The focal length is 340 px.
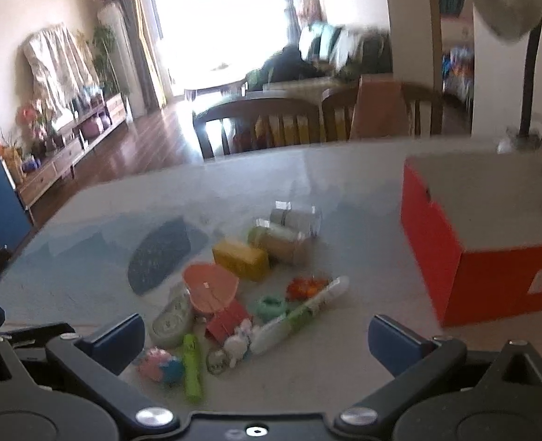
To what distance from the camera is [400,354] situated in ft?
0.322

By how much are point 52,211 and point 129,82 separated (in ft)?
8.434

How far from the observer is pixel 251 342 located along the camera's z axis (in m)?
0.347

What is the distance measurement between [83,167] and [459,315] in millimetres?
3772

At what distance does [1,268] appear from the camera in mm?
1886

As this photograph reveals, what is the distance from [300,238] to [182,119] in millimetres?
4239

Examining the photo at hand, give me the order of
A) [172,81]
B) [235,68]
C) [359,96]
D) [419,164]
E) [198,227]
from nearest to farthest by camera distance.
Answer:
[419,164]
[198,227]
[359,96]
[235,68]
[172,81]

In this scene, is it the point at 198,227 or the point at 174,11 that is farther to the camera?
the point at 174,11

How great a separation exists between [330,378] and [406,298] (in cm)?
13.4

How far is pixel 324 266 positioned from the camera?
442mm

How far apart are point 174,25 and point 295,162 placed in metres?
4.781

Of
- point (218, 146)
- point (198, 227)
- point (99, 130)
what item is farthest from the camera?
point (99, 130)

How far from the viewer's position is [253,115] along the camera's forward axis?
1.168 m

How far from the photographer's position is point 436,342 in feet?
0.281

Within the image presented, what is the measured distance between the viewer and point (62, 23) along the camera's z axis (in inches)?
119.73

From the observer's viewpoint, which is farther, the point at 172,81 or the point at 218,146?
the point at 172,81

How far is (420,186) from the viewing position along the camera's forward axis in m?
0.379

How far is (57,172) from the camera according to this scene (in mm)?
2683

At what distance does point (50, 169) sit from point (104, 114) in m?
1.432

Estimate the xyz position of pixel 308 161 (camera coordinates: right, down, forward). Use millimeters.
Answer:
(77, -120, 704)

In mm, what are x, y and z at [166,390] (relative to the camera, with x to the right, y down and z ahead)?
(-106, 172, 315)

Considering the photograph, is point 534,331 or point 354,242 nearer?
point 534,331

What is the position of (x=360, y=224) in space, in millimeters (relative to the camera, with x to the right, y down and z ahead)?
(131, 4, 503)
